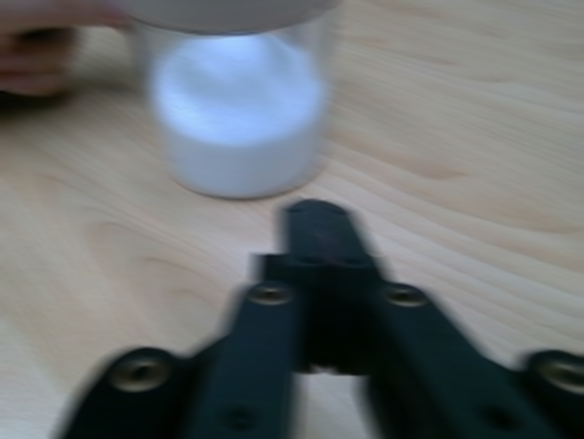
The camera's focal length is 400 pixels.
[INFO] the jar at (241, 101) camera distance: 13.9 cm.
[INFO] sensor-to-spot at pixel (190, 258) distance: 15.5 cm.
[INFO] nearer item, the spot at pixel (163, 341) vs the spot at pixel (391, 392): The spot at pixel (391, 392).
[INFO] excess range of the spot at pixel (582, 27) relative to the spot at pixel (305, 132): 12.8 cm.
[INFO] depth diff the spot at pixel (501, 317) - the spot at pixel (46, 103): -8.5 cm.
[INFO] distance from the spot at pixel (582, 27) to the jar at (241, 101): 28.7 cm.
